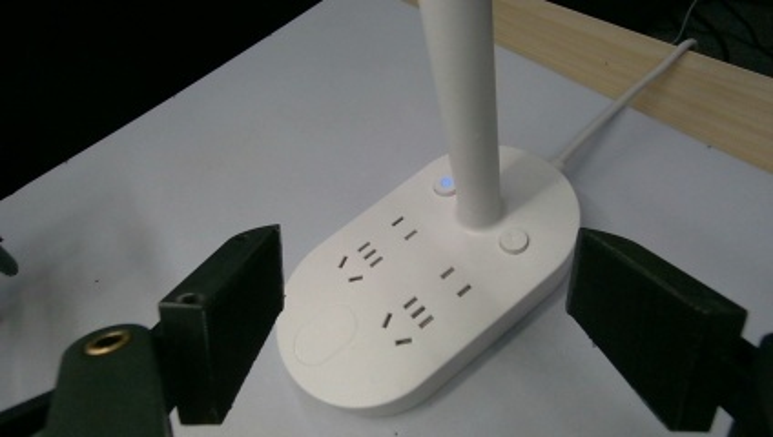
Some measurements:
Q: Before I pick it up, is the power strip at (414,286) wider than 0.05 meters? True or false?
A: True.
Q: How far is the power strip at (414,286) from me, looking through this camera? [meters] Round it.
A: 0.20 meters.
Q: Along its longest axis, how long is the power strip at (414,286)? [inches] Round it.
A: Probably 7 inches.
